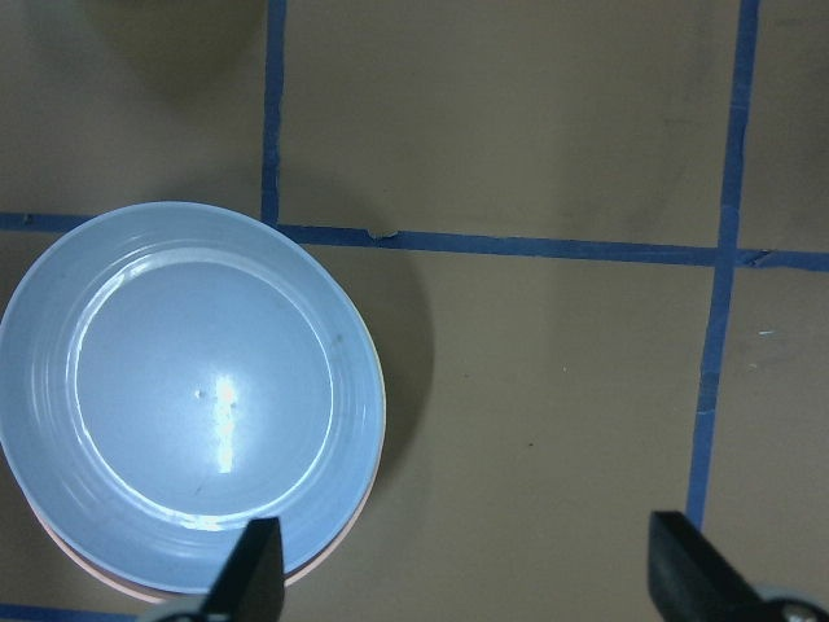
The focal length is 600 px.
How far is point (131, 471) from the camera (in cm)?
34.0
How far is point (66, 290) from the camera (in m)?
0.316
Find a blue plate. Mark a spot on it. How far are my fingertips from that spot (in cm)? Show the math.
Where the fingertips would meet: at (461, 528), depth ≈ 16.0 cm
Blue plate: at (191, 379), depth ≈ 33.7 cm
Ahead = object depth − fingertip depth = 33.7 − 16.0 = 17.7 cm
Right of the fingertips ≈ -13.8 cm
Down from the fingertips ≈ -2.0 cm
Straight-line distance = √(ahead² + right² + down²) = √(17.7² + (-13.8)² + (-2.0)²) = 22.5 cm
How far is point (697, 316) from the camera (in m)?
0.323
